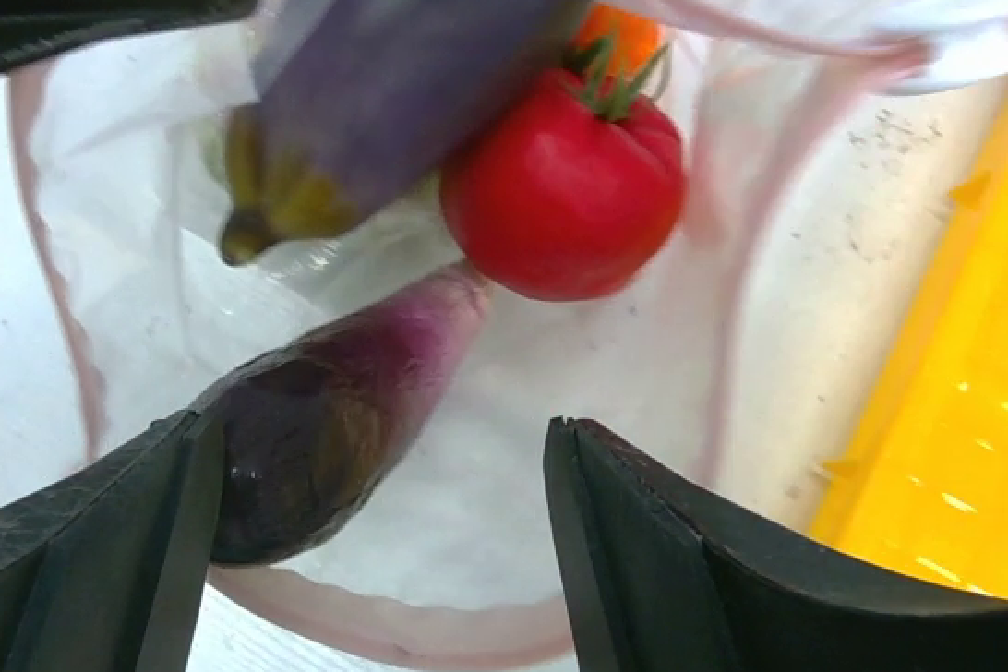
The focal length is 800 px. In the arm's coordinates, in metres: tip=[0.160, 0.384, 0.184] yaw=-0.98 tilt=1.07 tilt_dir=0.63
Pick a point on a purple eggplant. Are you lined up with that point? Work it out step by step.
Purple eggplant: at (324, 408)
Going straight down, the gripper lands at: (418, 463)
Error right in the image ≈ -0.012 m
Error up in the image ≈ 0.004 m
Image right, in the arm's axes = (cos(yaw), sin(yaw)) = (cos(-0.98), sin(-0.98)) = (0.557, -0.830)
Image up, in the arm's axes = (-sin(yaw), cos(yaw)) = (0.830, 0.557)
Move = error right × image right + error up × image up = -0.012 × (0.557, -0.830) + 0.004 × (0.830, 0.557) = (-0.003, 0.012) m
Target = tip + move = (0.160, 0.384) + (-0.003, 0.012) = (0.157, 0.396) m
Distance to move = √((-0.003)² + 0.012²) = 0.012 m
Lined up (within 0.02 m)? 0.012 < 0.02, so yes
